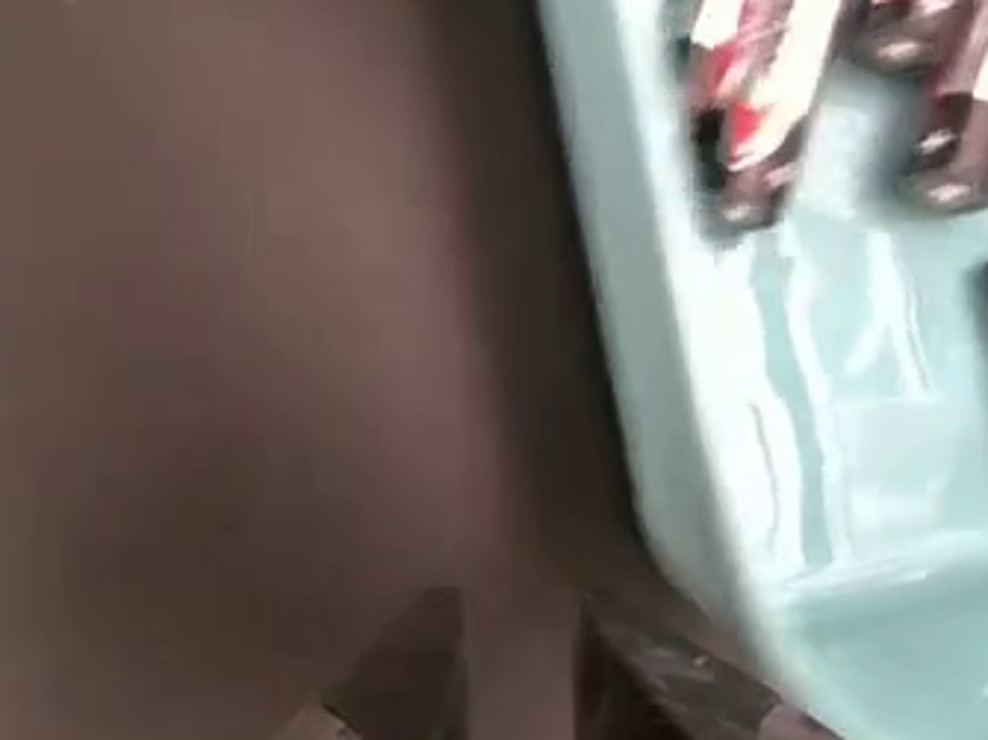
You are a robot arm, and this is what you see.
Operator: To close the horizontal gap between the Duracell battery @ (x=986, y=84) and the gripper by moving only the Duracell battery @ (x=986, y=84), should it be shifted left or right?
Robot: left
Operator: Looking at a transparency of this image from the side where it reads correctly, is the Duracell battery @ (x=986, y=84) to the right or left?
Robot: right
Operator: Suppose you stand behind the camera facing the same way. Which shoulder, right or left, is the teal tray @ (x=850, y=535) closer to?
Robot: right
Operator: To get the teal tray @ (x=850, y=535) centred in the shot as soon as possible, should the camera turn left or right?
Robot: right
